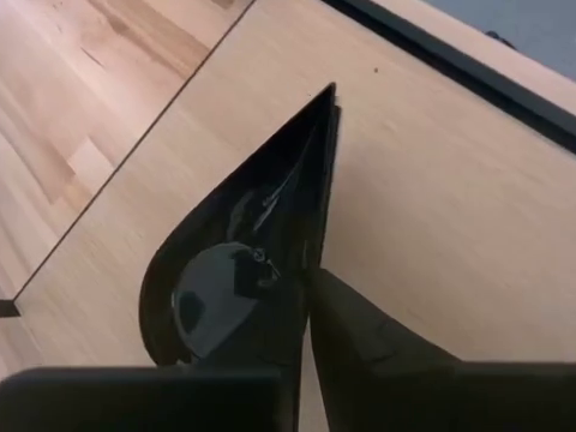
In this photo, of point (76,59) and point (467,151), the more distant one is point (76,59).
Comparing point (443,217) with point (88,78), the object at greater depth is point (88,78).
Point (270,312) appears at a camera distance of 3.0 in.
